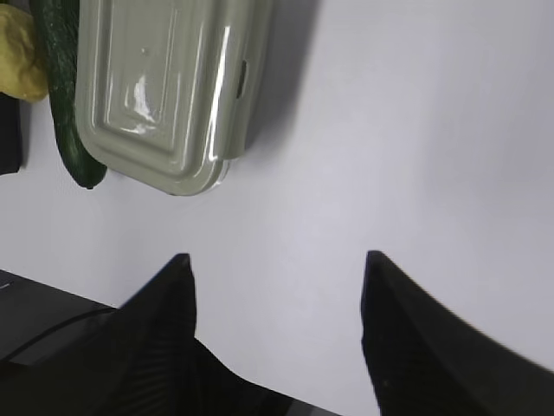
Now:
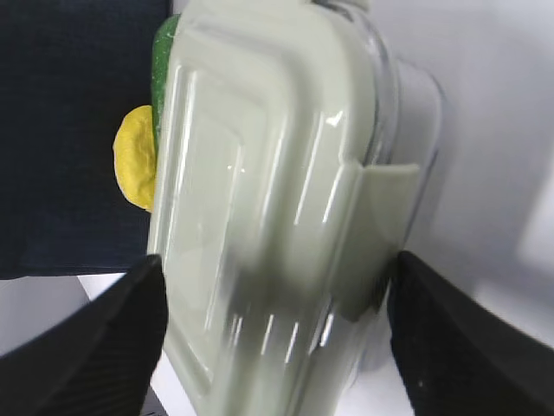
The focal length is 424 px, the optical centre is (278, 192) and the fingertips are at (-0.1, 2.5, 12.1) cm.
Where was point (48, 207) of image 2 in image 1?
out of view
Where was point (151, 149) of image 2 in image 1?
[23, 39]
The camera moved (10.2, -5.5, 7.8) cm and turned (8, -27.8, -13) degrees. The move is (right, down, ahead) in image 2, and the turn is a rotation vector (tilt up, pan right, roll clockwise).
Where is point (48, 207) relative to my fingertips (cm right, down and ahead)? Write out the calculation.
Same point in image 1: out of view, so can't triangulate
Depth ≈ 27.4 cm
Right of the camera ≈ -14.7 cm
Down from the camera ≈ 1.0 cm
Offset = (right, down, depth) - fingertips = (-14.7, 1.0, 27.4) - (-0.1, 2.5, 12.1) = (-14.6, -1.5, 15.3) cm
Would the fingertips close on that exact spot? no
